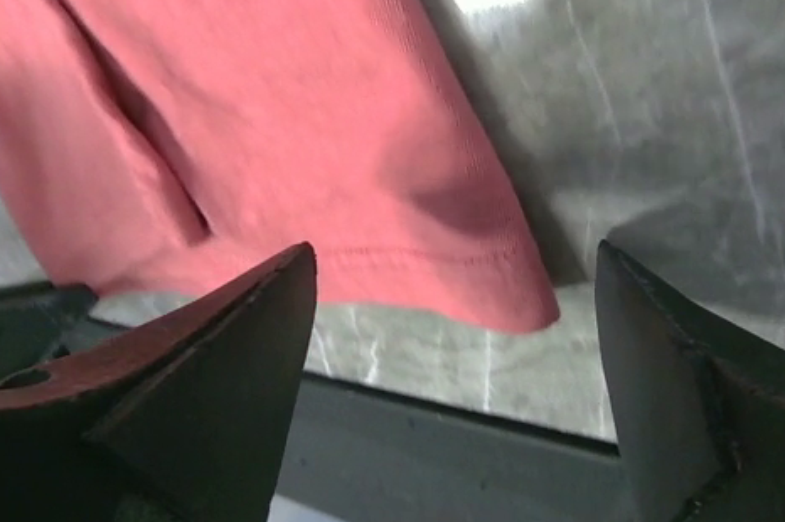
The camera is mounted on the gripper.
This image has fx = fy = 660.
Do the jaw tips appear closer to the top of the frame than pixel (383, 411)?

Yes.

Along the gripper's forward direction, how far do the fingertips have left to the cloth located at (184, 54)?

Around 0.050 m.

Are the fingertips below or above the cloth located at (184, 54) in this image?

Below.

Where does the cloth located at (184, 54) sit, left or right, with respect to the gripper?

Left.

